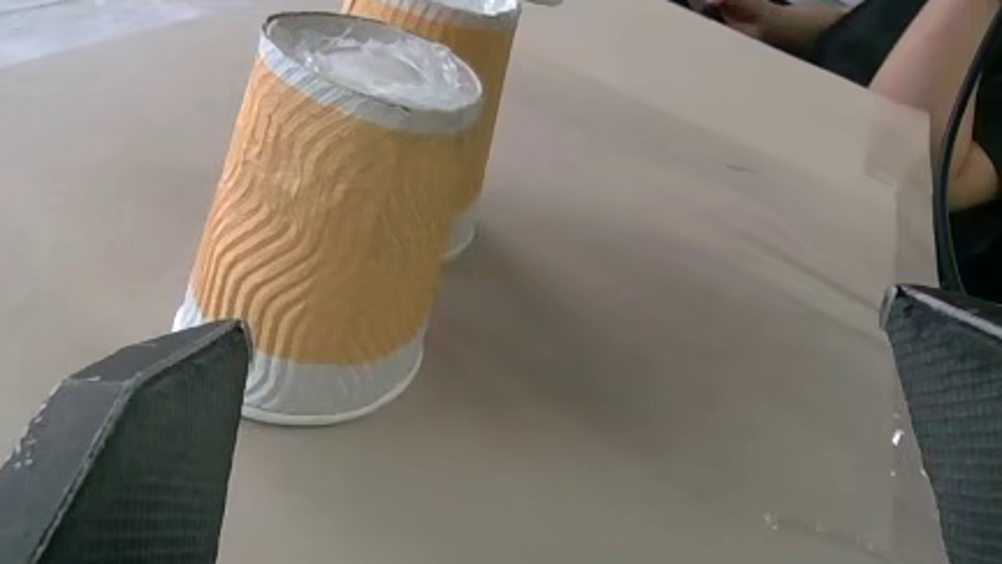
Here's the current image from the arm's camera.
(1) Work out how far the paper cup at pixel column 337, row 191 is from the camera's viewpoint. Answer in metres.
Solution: 0.208 meters
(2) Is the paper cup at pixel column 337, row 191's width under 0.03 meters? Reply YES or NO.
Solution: NO
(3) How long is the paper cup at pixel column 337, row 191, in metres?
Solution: 0.101 meters
